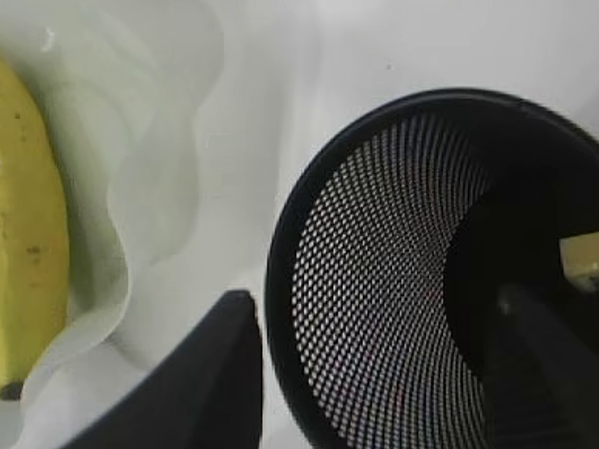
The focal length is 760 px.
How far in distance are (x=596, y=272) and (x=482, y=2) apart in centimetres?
10.3

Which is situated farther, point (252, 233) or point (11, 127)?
point (11, 127)

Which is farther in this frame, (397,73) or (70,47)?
(70,47)

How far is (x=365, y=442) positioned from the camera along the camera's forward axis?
0.535 ft

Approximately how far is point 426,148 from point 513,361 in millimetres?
87

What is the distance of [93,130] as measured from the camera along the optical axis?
34.9 centimetres

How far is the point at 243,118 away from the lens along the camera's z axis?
12.01 inches

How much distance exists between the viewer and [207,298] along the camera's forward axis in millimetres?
309

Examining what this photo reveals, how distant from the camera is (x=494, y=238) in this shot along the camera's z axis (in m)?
0.234

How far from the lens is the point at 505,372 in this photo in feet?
0.340

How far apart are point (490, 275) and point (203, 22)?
16.7 centimetres

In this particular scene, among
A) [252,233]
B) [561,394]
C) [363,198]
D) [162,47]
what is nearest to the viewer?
[561,394]

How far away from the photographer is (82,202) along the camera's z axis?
1.140ft

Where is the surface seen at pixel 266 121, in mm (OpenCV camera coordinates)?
(-13, -41, 298)

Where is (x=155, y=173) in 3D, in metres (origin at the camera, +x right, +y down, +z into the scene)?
(-0.055, -0.020, 0.299)

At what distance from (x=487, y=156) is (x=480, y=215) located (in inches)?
1.51

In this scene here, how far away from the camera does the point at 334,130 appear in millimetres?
279

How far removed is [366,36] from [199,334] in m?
0.193

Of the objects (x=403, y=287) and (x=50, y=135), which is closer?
(x=403, y=287)

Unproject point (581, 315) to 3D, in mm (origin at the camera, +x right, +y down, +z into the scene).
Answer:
(82, 27, 219)

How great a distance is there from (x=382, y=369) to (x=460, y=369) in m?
0.045

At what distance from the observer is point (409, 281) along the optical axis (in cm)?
21.6

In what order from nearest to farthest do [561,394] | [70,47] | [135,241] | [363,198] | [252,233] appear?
[561,394] < [363,198] < [135,241] < [252,233] < [70,47]
